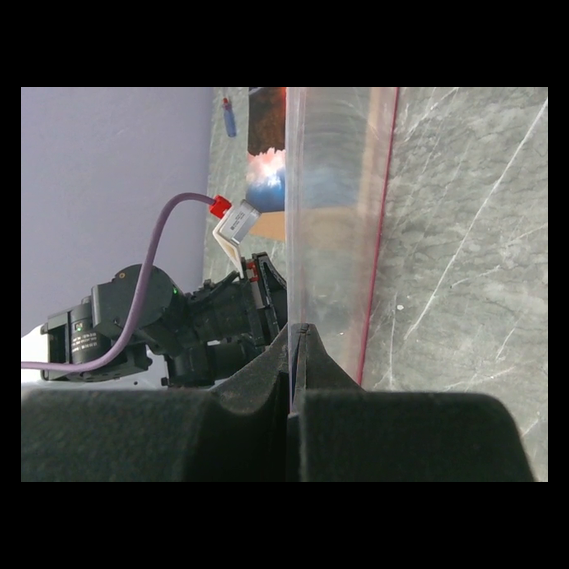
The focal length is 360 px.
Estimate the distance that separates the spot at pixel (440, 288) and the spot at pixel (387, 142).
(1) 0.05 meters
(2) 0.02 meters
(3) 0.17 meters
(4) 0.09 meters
(3) 0.17 meters
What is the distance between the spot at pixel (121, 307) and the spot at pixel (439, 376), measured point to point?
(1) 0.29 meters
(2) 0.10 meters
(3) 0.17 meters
(1) 0.29 meters
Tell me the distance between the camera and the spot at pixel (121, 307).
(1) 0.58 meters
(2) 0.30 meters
(2) 0.30 meters
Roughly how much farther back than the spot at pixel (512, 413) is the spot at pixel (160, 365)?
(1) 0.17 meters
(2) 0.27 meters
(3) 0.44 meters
(2) 0.27 meters
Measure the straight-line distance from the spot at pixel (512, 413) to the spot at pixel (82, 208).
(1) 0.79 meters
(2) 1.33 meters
(1) 0.79 meters
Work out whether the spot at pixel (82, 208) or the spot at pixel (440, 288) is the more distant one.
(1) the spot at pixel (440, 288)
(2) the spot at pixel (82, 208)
(2) the spot at pixel (82, 208)
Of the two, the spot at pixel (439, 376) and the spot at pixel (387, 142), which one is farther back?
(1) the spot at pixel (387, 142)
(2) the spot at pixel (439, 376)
(1) the spot at pixel (387, 142)
